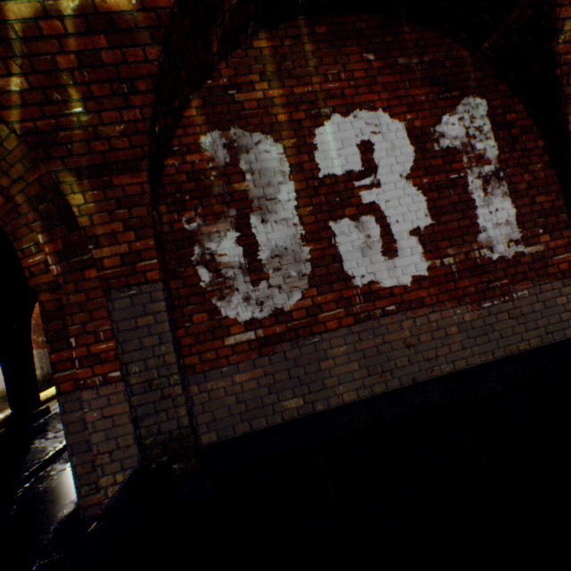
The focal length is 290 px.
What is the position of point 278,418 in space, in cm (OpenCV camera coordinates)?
(-6, 129, 276)

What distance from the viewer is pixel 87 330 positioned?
8.20ft

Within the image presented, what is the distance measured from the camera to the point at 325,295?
9.52 ft

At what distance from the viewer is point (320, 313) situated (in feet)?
9.46

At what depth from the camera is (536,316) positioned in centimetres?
320

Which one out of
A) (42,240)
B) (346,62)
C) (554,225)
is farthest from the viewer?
(554,225)

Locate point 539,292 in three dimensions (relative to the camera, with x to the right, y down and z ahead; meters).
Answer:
(2.87, 0.08, 3.23)

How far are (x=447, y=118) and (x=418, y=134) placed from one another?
418mm

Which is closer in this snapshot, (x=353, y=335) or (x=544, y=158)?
(x=353, y=335)

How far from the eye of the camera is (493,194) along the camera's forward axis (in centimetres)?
324

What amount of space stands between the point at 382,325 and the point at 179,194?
2417 mm

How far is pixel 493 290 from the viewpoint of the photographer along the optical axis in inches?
124

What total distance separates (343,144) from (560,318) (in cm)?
314

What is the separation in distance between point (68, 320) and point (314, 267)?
7.48ft

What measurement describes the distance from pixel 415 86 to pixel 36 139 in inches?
146

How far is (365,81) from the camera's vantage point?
10.3ft

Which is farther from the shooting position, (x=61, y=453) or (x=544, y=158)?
(x=61, y=453)

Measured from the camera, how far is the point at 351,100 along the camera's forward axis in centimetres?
309

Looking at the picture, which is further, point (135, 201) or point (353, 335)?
point (353, 335)

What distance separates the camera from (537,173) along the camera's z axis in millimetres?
3338

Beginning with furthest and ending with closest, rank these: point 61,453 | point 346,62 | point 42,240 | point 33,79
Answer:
point 61,453, point 346,62, point 42,240, point 33,79

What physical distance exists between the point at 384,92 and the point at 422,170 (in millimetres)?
965

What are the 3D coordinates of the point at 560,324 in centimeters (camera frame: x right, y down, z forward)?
(312, 44, 324)
